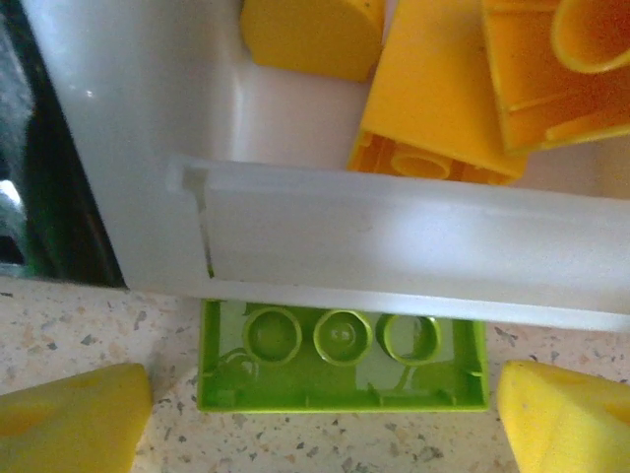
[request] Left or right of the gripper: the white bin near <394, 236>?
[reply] right
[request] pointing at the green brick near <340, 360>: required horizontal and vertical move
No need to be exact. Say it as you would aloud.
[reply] zero centimetres to the right, one centimetre up
